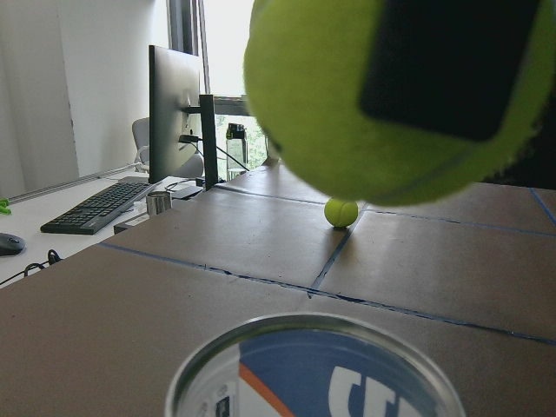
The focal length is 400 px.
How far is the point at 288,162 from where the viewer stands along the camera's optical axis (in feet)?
0.559

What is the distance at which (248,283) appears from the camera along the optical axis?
592 mm

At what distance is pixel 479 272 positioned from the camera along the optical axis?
0.643m

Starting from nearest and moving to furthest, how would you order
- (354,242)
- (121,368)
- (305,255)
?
(121,368) → (305,255) → (354,242)

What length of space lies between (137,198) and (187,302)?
0.802m

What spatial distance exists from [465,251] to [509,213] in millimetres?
295

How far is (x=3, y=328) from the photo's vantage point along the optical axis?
1.569 ft

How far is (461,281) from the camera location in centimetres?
61.0

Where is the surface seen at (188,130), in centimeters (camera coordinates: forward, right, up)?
(122.2, -27.3, 24.2)

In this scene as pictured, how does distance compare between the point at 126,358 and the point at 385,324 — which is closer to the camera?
the point at 126,358

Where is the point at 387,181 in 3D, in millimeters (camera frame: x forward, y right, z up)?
(157, 42, 12)

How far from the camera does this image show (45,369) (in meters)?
0.415

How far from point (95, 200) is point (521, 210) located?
1164 millimetres

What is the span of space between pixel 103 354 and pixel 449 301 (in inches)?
17.41

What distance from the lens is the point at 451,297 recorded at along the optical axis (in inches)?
22.37

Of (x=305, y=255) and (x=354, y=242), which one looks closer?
(x=305, y=255)

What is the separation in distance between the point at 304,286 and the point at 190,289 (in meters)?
0.163

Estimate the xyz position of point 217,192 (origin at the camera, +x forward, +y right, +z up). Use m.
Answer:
(1.047, -0.157, 0.048)

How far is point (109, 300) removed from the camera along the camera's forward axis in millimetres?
545

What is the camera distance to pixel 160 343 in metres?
0.459

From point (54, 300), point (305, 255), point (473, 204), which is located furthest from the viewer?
point (473, 204)

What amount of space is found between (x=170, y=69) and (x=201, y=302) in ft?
2.311

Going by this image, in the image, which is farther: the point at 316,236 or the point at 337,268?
the point at 316,236
